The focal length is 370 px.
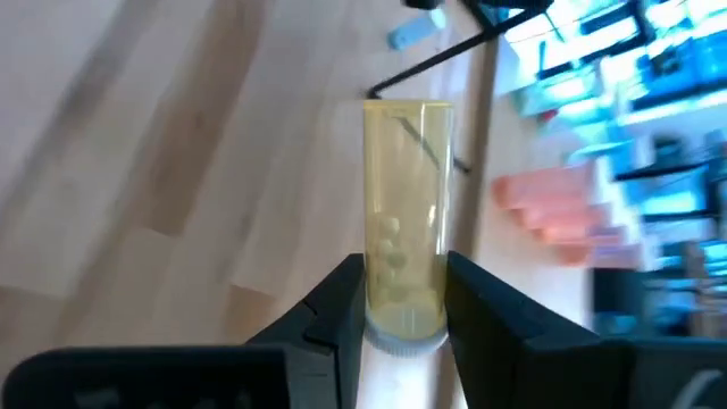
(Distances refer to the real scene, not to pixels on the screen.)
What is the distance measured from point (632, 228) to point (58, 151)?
35.2 centimetres

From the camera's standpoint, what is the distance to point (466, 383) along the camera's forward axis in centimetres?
8.3

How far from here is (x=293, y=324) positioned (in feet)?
0.212

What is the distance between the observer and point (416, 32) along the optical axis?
0.394 metres

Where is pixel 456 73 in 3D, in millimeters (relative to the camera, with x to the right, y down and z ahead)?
(119, -181, 506)

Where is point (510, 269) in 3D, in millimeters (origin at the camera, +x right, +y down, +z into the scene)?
(94, 44, 247)

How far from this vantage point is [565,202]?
0.234 metres

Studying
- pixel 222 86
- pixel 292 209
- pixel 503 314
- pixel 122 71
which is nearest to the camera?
pixel 503 314

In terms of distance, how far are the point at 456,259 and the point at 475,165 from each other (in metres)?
0.156

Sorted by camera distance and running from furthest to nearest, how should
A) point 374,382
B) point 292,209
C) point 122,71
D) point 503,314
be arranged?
point 374,382, point 292,209, point 122,71, point 503,314

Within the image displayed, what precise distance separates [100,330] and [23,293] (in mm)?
41

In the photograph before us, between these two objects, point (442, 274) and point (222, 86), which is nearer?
point (442, 274)

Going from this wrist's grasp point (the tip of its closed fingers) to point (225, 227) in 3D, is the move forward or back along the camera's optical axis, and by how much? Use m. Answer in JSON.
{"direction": "forward", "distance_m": 0.154}

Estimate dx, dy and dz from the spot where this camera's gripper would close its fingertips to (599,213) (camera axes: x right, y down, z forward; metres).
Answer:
(0.128, -0.014, 0.111)

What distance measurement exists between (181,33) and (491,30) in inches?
8.94

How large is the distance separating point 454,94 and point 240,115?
316mm

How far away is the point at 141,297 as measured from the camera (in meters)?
0.222

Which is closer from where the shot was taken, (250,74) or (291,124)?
(250,74)

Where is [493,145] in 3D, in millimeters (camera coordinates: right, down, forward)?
(84, -40, 249)

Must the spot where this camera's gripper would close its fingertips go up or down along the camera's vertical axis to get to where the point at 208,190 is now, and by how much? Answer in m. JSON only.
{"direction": "up", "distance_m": 0.029}

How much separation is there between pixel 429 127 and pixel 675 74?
10.067ft

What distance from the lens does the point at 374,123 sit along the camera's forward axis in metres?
0.097

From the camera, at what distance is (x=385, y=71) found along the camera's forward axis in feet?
1.327

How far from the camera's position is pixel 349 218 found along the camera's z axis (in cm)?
34.5

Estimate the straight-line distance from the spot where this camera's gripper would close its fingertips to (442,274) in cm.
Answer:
1.5

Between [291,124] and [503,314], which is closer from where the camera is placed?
[503,314]

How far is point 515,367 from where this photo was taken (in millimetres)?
60
